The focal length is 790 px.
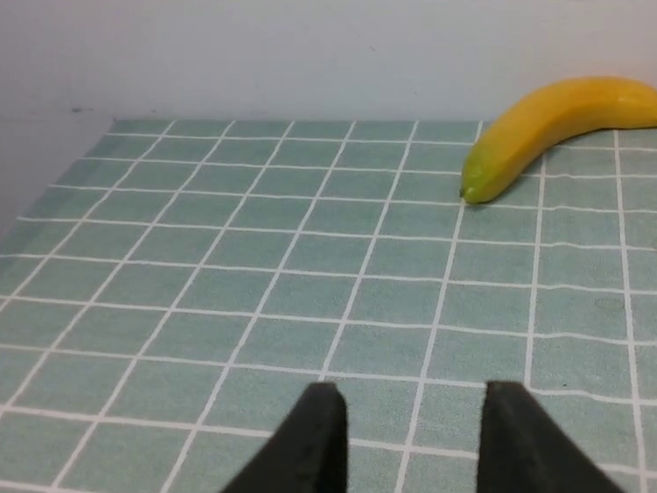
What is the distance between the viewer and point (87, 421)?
1.198 feet

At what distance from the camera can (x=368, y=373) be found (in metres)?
0.365

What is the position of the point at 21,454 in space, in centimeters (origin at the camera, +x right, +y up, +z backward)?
(-13.1, -9.0, -35.4)

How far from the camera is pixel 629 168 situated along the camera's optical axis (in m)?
0.486

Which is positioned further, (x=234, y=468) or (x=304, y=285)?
(x=304, y=285)

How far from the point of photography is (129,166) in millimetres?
571

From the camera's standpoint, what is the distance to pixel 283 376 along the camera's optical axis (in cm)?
37.1

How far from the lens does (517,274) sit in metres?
0.412

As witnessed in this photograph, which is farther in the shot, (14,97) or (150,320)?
(14,97)

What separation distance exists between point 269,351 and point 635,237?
209mm

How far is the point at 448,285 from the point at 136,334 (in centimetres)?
16.1

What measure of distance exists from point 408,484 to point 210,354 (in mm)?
127

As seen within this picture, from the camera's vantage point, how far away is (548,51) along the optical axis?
53.2 centimetres

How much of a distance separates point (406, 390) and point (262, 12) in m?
0.325

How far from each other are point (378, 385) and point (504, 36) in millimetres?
288

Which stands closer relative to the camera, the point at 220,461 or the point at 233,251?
the point at 220,461

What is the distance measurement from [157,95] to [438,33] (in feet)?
0.746

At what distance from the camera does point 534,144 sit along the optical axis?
1.604ft

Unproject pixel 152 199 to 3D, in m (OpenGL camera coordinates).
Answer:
(-0.114, 0.031, -0.528)

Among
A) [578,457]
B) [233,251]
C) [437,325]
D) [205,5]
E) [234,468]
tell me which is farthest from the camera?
[205,5]

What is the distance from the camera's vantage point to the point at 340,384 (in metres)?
0.362

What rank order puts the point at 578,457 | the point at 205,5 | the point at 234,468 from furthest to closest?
1. the point at 205,5
2. the point at 234,468
3. the point at 578,457

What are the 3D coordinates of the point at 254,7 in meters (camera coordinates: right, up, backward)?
(-0.052, 0.169, -0.566)
